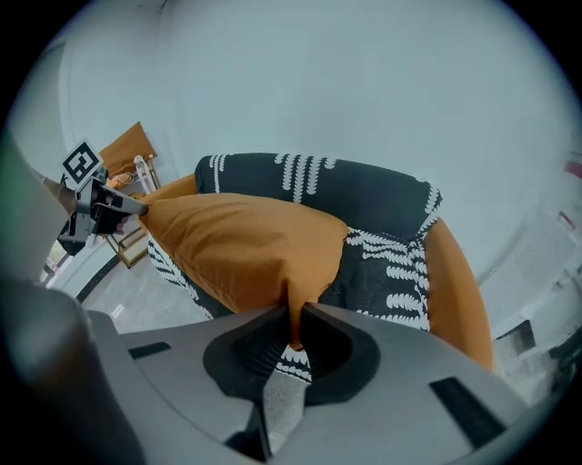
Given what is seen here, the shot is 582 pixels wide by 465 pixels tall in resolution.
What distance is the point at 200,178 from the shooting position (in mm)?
938

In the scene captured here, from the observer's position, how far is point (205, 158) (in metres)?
0.88

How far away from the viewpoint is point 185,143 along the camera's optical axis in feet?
3.07

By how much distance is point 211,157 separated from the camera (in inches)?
33.93

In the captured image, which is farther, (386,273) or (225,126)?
(225,126)

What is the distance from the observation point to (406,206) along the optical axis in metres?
0.48

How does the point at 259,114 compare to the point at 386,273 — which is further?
the point at 259,114

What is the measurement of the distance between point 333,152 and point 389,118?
0.28 m

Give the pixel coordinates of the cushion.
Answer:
[246,244]

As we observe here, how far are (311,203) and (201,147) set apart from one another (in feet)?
3.39

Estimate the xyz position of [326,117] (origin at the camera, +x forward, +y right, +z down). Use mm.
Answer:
(490, 136, -502)

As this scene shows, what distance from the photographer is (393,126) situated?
1.304 ft

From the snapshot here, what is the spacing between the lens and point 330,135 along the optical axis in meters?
0.53

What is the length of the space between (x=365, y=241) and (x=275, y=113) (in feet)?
2.46

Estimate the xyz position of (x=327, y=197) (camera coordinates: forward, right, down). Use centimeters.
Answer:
(61.3, 14.7, -16.2)

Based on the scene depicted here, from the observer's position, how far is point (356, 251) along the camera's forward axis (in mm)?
506

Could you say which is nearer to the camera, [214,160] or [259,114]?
[259,114]

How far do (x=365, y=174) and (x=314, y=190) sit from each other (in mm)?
236
